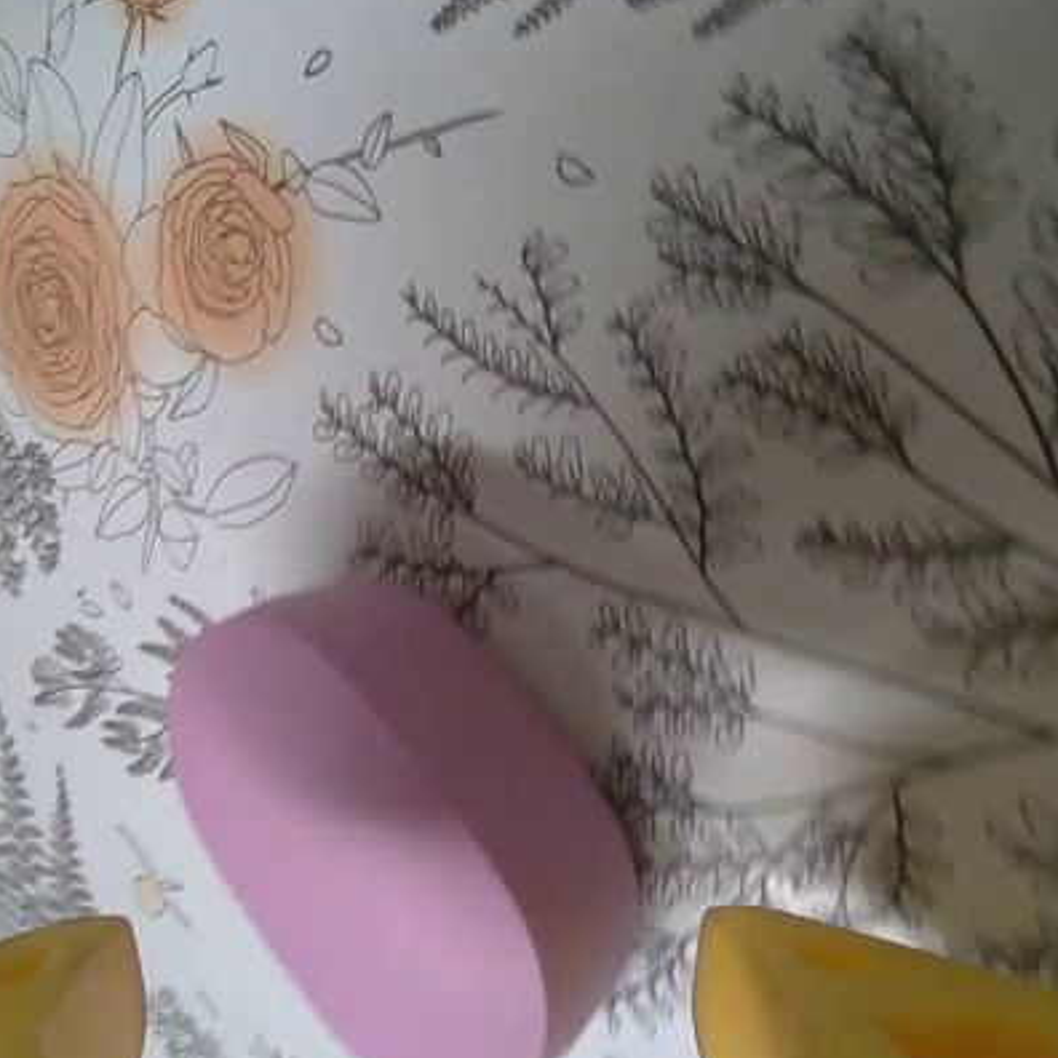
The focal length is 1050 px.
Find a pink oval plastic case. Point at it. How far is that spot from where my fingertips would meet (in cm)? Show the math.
Where the fingertips would meet: pixel (419, 960), depth: about 9.3 cm
Pink oval plastic case: pixel (412, 832), depth: about 10.1 cm
Ahead = object depth - fingertip depth = 10.1 - 9.3 = 0.8 cm
Right of the fingertips: about -0.1 cm
Down from the fingertips: about -0.9 cm
Total distance = sqrt(ahead^2 + right^2 + down^2) = sqrt(0.8^2 + (-0.1)^2 + (-0.9)^2) = 1.2 cm
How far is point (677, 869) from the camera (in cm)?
11.2
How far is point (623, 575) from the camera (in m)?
0.108
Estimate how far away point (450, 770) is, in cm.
10.2
